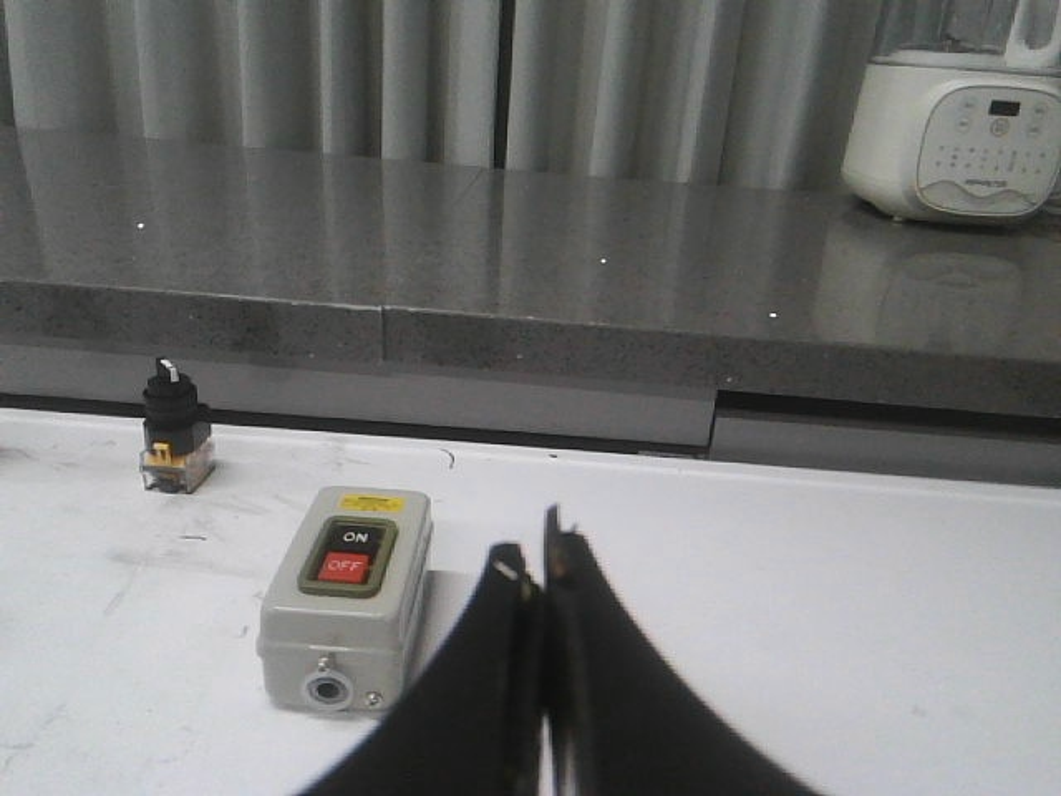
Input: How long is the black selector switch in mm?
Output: I'd guess 73 millimeters.
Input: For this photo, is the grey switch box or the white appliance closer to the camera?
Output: the grey switch box
